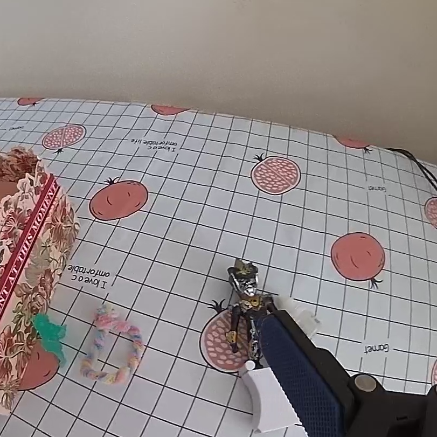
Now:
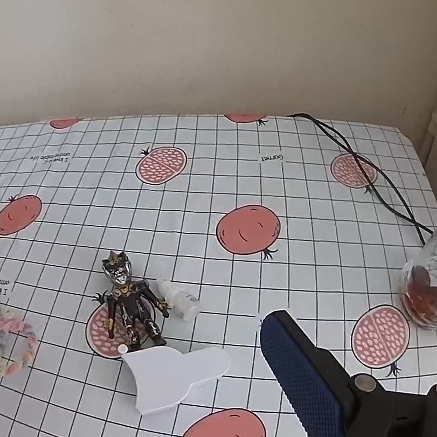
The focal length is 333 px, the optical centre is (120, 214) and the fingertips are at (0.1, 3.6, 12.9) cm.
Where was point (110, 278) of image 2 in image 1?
[237, 287]
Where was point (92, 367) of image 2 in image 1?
[205, 380]
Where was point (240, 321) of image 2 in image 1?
[349, 346]
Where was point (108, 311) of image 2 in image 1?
[230, 323]
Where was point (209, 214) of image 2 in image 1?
[325, 235]
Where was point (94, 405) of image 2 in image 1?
[203, 421]
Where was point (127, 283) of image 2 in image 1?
[256, 296]
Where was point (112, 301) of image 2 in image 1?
[237, 312]
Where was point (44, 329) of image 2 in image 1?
[151, 333]
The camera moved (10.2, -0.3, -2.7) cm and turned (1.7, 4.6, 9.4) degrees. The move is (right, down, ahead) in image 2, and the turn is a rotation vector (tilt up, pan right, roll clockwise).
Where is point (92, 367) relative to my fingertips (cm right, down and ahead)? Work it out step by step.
Match in image 1: (205, 380)
Lens distortion: too large to triangulate
Depth by eye ≈ 28.5 cm
Right of the camera ≈ -2.5 cm
Down from the camera ≈ 14.2 cm
Offset = (right, down, depth) - fingertips = (-2.5, 14.2, 28.5) - (0.1, 3.6, 12.9) = (-2.6, 10.6, 15.6) cm
Between the fingers? no
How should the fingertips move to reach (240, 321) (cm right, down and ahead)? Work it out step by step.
Match in image 1: (349, 346)
Lens distortion: too large to triangulate
Depth by eye ≈ 27.9 cm
Right of the camera ≈ 11.0 cm
Down from the camera ≈ 9.7 cm
Offset = (right, down, depth) - fingertips = (11.0, 9.7, 27.9) - (0.1, 3.6, 12.9) = (10.9, 6.1, 15.0) cm
Between the fingers? no
